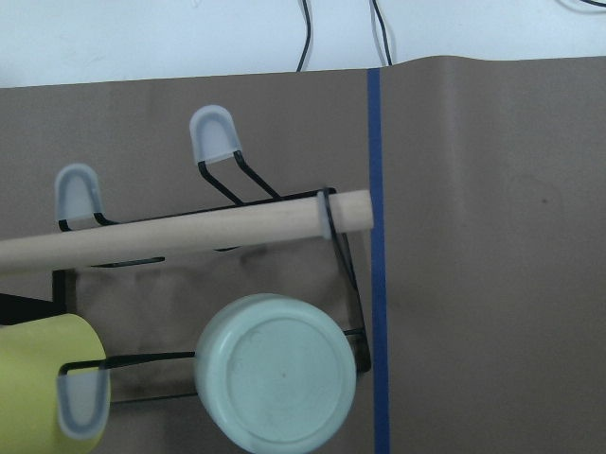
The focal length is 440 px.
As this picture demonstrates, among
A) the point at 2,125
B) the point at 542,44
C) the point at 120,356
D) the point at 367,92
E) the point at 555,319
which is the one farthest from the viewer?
the point at 542,44

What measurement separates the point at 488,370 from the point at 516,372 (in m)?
0.018

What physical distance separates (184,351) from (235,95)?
0.213 m

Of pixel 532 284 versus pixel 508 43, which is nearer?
pixel 532 284

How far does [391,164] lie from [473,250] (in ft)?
0.290

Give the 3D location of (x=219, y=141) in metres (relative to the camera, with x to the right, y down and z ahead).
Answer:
(-0.036, -0.037, 0.187)

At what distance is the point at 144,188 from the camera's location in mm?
367

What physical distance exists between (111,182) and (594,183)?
0.376 meters

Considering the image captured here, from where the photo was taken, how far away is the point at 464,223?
0.322m

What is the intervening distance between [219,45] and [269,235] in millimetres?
425

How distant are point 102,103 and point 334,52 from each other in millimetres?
250

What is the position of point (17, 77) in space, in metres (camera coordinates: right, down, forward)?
(-0.353, -0.188, 0.541)

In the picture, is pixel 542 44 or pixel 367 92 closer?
pixel 367 92

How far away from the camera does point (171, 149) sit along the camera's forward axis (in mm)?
371

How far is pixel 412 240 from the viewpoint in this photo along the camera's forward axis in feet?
1.063

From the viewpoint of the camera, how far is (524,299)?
304 millimetres

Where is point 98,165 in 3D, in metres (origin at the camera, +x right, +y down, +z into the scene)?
(-0.176, -0.054, 0.378)

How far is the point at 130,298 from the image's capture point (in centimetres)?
34.2

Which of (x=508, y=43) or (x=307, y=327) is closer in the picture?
(x=307, y=327)

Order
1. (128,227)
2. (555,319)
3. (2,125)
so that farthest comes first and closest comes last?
(2,125) → (555,319) → (128,227)

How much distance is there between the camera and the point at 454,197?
0.327 meters

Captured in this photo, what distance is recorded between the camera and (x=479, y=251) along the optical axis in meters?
0.316

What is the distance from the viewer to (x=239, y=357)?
0.164 meters
